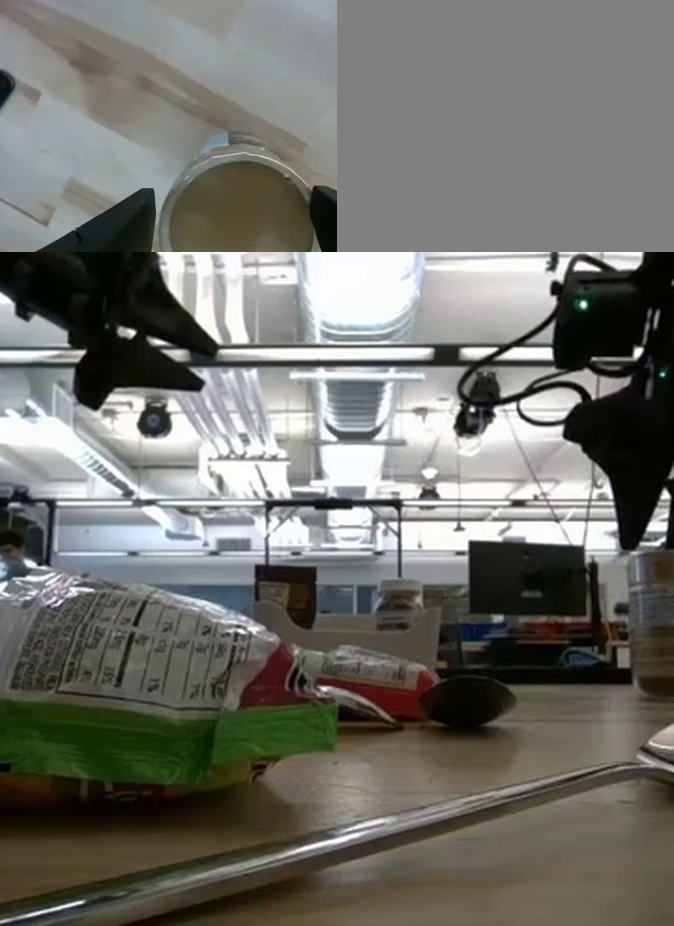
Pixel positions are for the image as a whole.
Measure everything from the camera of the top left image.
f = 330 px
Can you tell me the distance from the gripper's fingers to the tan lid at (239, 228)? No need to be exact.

Looks like 1 cm.

